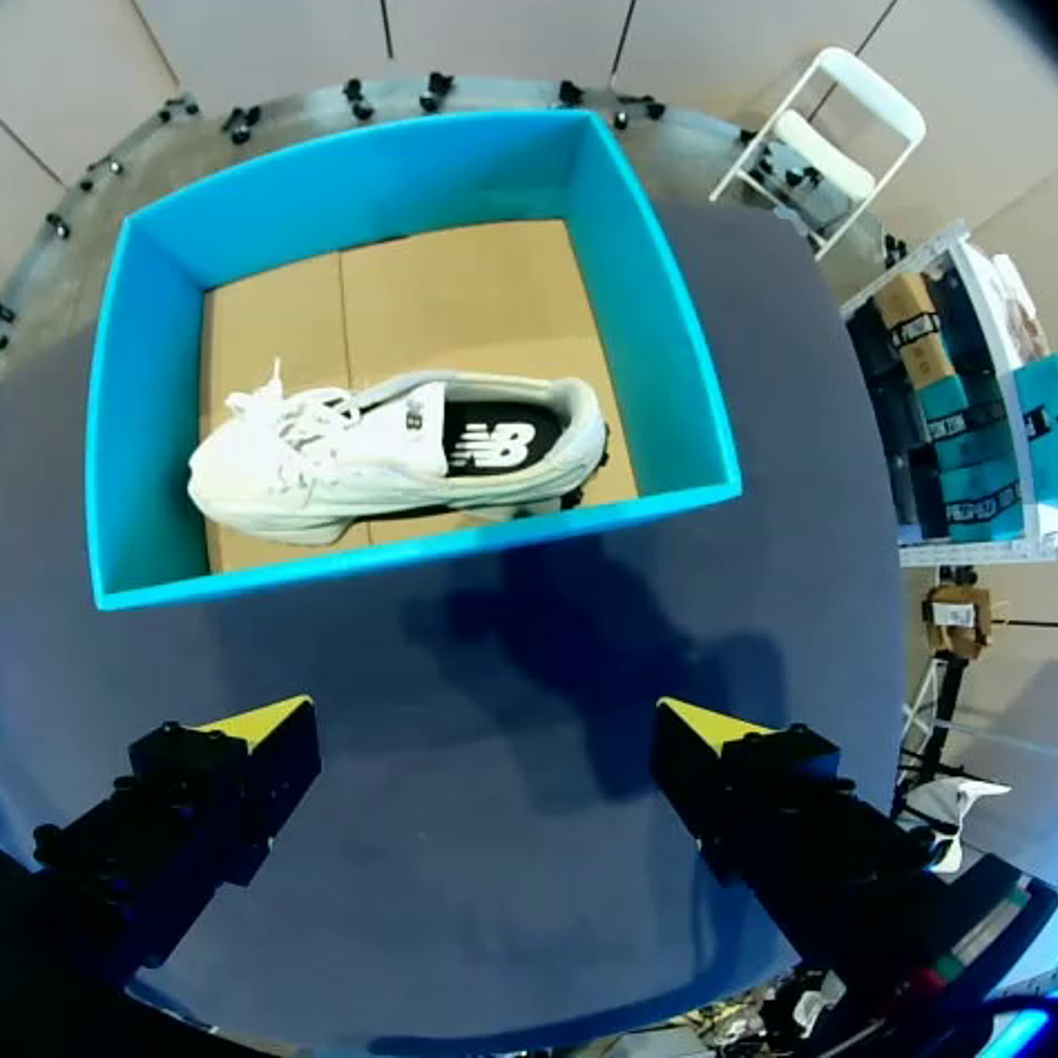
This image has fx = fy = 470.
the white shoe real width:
3 in
